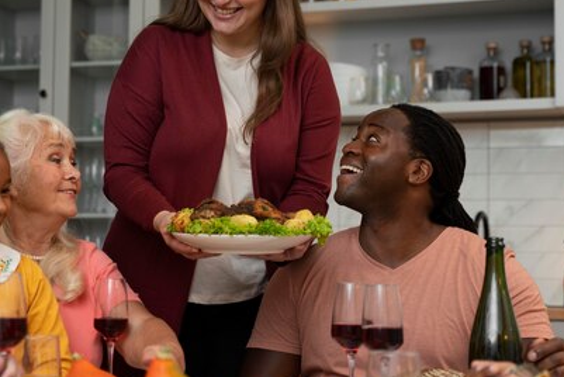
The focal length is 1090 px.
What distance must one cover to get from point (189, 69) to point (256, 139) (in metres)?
0.23

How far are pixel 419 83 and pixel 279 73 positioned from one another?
168 cm

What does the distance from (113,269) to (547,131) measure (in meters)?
2.30

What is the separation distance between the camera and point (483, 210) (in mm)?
4245

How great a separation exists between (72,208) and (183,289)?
326 mm

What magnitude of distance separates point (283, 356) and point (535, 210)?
6.85 feet

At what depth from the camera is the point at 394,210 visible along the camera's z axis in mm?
2392

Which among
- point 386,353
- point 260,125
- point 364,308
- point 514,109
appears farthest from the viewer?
point 514,109

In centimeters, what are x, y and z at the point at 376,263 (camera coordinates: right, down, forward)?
(20, 16, 236)

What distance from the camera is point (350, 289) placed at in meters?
1.74

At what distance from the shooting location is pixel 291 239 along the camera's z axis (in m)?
2.11

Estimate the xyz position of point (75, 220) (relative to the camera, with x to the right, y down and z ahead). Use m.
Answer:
(-0.84, 0.13, 4.42)

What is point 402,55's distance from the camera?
4.30m

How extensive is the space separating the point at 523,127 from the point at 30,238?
2.39 meters

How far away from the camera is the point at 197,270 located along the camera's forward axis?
252 centimetres

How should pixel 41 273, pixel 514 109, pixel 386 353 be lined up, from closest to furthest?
pixel 386 353
pixel 41 273
pixel 514 109

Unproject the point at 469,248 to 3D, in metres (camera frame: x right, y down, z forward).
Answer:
(0.39, 0.13, 2.33)

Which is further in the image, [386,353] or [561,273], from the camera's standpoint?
[561,273]

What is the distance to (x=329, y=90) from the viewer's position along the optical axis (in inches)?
102

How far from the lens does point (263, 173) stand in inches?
98.7

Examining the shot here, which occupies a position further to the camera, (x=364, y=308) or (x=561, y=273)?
(x=561, y=273)

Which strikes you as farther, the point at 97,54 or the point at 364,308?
the point at 97,54

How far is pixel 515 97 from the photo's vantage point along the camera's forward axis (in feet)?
13.1
